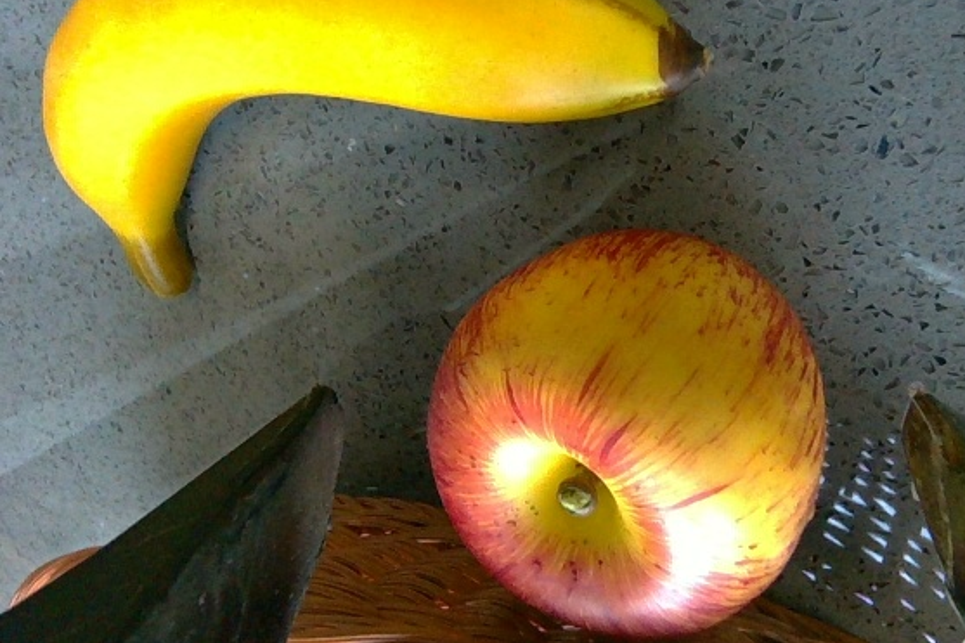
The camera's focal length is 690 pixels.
Input: The apple at x=626, y=416: how wide?
Output: Somewhere near 6.8cm.
Input: Straight-line distance, the wicker basket at x=399, y=602 to the longest at x=428, y=18?
Output: It's about 11.7cm.
Input: What's the distance from my viewpoint to the wicker basket at x=399, y=602?
Output: About 14.3cm from the camera.
Input: Which one is less deep in the scene, the longest at x=428, y=18 or the apple at x=626, y=416?
Output: Pretty sure it's the apple.
